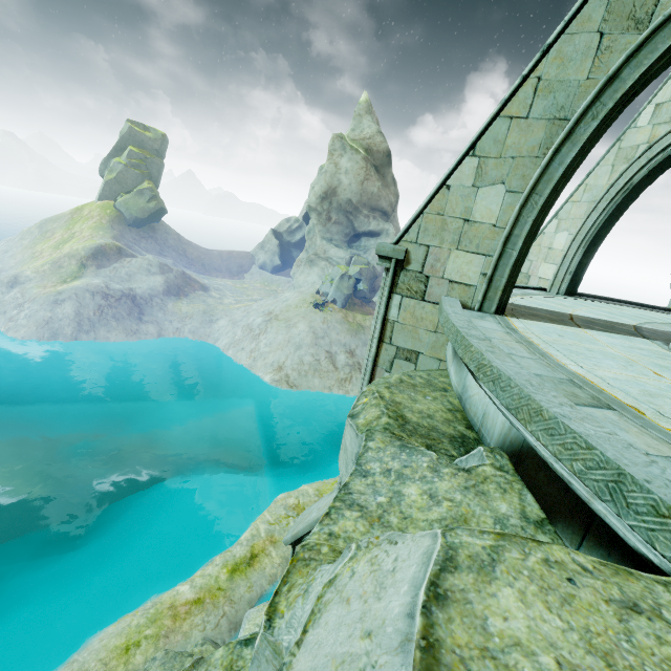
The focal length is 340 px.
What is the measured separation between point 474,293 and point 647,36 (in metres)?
3.07

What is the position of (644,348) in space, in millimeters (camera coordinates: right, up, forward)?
(3936, -167, 4277)

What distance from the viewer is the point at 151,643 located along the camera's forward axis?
12.2 m

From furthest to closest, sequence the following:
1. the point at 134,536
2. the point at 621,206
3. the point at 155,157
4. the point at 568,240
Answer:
1. the point at 155,157
2. the point at 134,536
3. the point at 568,240
4. the point at 621,206

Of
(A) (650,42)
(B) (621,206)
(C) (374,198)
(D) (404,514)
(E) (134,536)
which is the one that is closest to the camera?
(D) (404,514)

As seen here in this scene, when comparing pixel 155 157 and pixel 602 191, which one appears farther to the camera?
pixel 155 157

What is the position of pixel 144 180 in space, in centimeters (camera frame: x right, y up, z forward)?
(-3302, 2669, 5791)

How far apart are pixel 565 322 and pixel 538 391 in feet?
12.8

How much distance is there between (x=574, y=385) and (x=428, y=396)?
1.51 m

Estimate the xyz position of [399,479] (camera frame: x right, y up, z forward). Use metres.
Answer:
(0.45, -1.00, 2.34)

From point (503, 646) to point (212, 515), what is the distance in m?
21.7

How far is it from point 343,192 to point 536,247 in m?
41.1

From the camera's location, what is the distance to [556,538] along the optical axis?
6.33ft

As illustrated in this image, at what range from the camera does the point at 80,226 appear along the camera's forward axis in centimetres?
5206

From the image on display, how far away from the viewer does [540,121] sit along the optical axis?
4035mm

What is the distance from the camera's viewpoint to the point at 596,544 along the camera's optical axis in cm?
174

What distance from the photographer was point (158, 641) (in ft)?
40.4

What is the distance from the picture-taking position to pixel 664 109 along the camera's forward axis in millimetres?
7262

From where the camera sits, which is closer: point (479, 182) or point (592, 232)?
point (479, 182)

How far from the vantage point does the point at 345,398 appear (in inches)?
1305

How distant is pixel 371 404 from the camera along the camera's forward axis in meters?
3.45

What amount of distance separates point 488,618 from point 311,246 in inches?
2038

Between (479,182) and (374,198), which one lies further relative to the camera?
(374,198)
